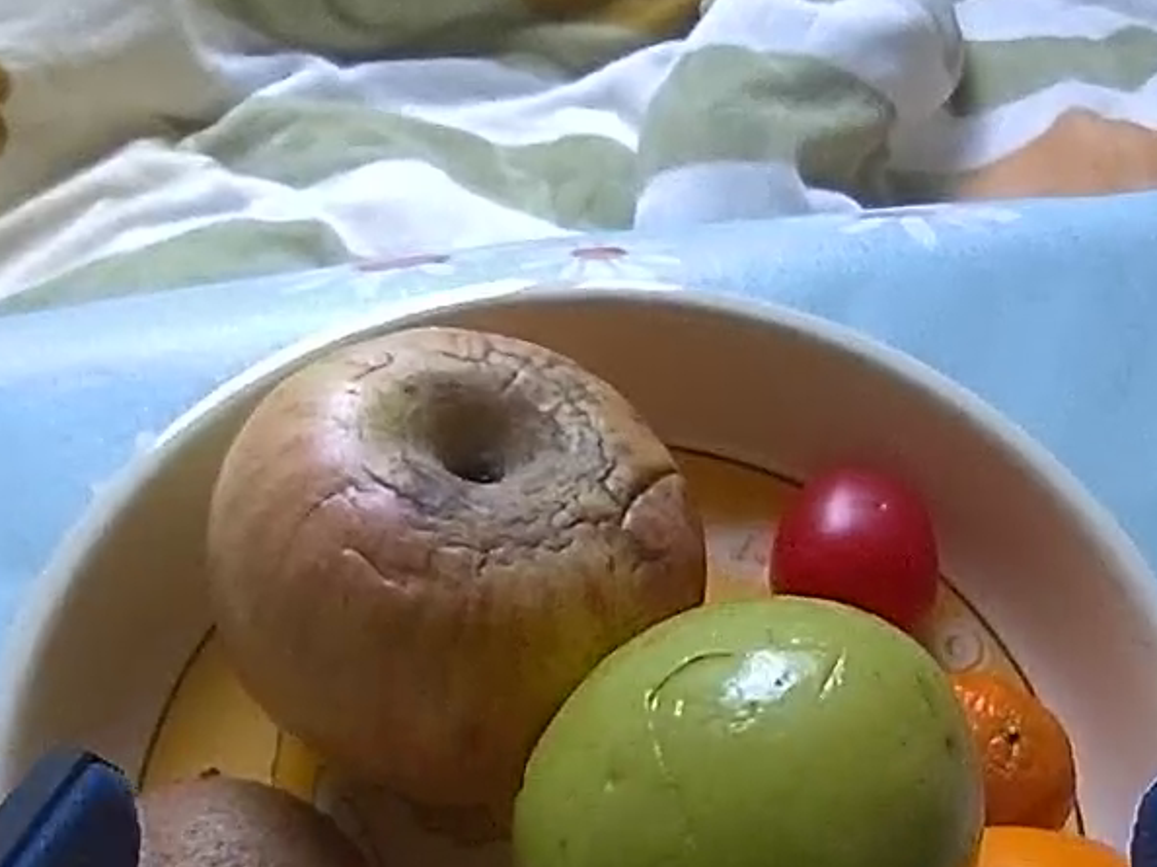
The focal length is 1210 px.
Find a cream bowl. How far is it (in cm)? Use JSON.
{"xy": [1154, 595], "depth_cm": 19.5}
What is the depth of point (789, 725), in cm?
11.9
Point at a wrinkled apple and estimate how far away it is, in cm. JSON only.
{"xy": [452, 573], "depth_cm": 14.5}
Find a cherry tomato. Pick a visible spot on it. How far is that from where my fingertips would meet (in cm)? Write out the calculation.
Where the fingertips would meet: at (639, 734), depth ≈ 13.1 cm
Cherry tomato: at (854, 542), depth ≈ 20.0 cm
Ahead = object depth - fingertip depth = 20.0 - 13.1 = 6.9 cm
Right of the fingertips ≈ 3.6 cm
Down from the fingertips ≈ -1.4 cm
Straight-line distance = √(ahead² + right² + down²) = √(6.9² + 3.6² + (-1.4)²) = 7.9 cm
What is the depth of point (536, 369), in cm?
17.8
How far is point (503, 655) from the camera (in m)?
0.145
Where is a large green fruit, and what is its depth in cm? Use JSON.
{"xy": [748, 821], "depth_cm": 11.4}
